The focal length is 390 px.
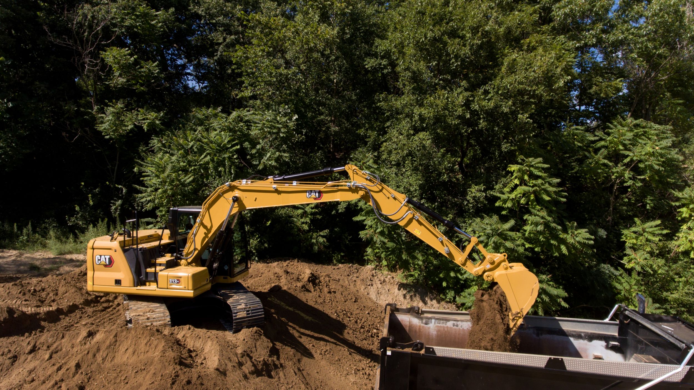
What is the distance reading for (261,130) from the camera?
12.1 m

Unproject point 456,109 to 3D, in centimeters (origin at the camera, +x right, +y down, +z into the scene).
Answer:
(271, -210, 950)

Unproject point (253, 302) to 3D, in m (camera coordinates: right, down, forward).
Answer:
(-1.61, 1.86, 6.64)

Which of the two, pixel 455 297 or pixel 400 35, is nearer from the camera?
pixel 455 297

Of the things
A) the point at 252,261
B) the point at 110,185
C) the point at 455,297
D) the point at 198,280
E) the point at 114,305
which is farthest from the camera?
the point at 110,185

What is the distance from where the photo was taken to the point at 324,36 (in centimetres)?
1298

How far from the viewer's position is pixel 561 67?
9.87 m

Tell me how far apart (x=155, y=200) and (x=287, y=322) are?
6390 millimetres

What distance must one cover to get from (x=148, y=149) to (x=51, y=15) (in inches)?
229

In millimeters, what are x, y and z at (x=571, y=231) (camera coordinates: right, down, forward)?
(5237, 841, 8984)

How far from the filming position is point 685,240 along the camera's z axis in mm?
10016

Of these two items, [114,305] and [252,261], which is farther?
[252,261]

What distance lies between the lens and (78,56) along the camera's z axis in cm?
1452

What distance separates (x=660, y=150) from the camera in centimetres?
1053

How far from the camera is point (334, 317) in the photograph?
340 inches

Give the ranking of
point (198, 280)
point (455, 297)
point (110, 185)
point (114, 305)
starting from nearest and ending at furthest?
point (198, 280), point (114, 305), point (455, 297), point (110, 185)

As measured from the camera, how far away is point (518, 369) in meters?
4.25

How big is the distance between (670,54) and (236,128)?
1396 centimetres

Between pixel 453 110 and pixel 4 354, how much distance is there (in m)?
9.68

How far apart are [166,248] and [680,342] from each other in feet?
26.1

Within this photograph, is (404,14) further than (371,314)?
Yes

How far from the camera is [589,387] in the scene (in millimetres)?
4184

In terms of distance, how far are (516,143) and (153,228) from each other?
1120 centimetres
